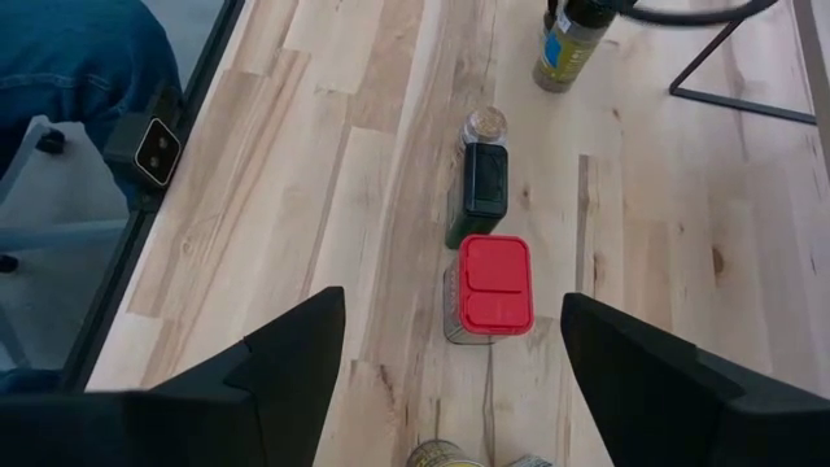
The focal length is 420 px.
| jaw tips to the red-lidded smoked paprika tin @ (488, 293) forward along the gripper's axis | 14.6 centimeters. |
| the red-lidded smoked paprika tin @ (488, 293) lateral side vs the fingertips | Right. |
